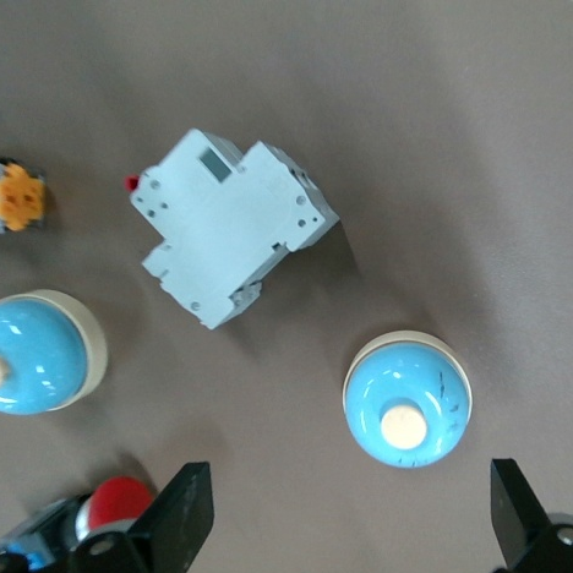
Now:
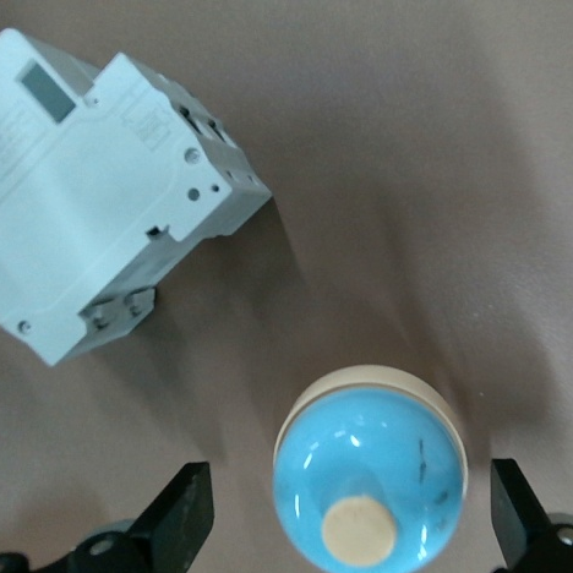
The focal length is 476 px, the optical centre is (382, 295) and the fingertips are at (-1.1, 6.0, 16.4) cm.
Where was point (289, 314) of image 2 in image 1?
[350, 296]
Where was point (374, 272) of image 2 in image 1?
[404, 267]
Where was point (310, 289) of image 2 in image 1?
[364, 280]
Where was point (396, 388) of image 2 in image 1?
[423, 343]
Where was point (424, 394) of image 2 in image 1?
[440, 347]
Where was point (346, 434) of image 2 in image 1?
[391, 372]
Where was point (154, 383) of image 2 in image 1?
[260, 343]
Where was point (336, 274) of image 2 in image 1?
[380, 269]
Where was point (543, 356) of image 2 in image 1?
[514, 318]
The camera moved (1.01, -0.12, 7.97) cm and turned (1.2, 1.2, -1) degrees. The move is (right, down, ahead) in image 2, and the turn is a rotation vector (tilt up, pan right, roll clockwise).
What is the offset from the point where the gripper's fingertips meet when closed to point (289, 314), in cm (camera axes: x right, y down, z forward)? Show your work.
Same point in image 1: (350, 296)
Lens distortion: small
Corrected for the turn = (350, 296) rotated by (-1.2, -1.2, 1) degrees = (340, 305)
Shift in x = 340 - 289 = 51 px
Pixels from centre = 340 - 382 = -42 px
Depth = (focal length * move right - pixels from centre * move ahead) / shift = (476 * 1.01 - (-42) * 7.97) / 51 = (480.76 - (-334.74)) / 51 = 815.5 / 51 = 16.0 cm
Right of the camera = (x - centre x) * depth / focal length = (289 - 382) * 16.0 / 476 = -3.1 cm
Down from the camera = (y - centre y) * depth / focal length = (314 - 295) * 16.0 / 476 = 0.6 cm
From the fingertips = (right, down, depth) - fingertips = (-3.1, 0.6, 16.0) - (-1.1, 6.0, 16.4) = (-2.0, -5.4, -0.4) cm
Would the fingertips close on that exact spot? no
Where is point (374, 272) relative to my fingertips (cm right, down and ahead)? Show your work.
Same point in image 1: (404, 267)
Lens distortion: small, but the point shifts too little to triangulate reliably
Depth ≈ 15.3 cm
Right of the camera = (x - centre x) * depth / focal length = (374 - 382) * 15.3 / 476 = -0.3 cm
Down from the camera = (y - centre y) * depth / focal length = (272 - 295) * 15.3 / 476 = -0.7 cm
From the fingertips = (right, down, depth) - fingertips = (-0.3, -0.7, 15.3) - (-1.1, 6.0, 16.4) = (0.8, -6.7, -1.1) cm
Would the fingertips close on that exact spot? no
